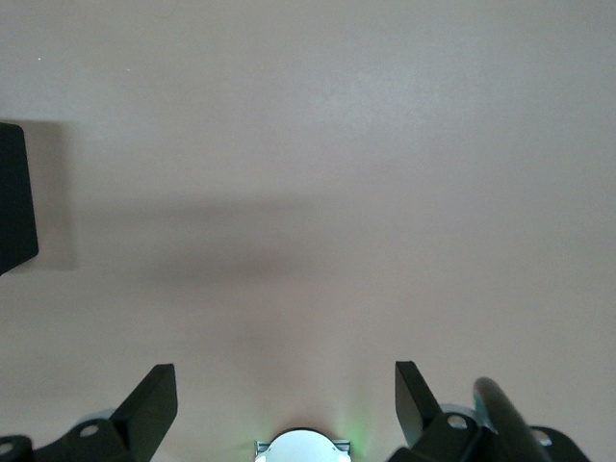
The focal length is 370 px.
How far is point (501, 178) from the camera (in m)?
0.598
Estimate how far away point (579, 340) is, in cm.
66.3
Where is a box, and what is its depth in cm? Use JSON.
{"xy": [14, 197], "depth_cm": 57.2}
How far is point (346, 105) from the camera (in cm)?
57.8
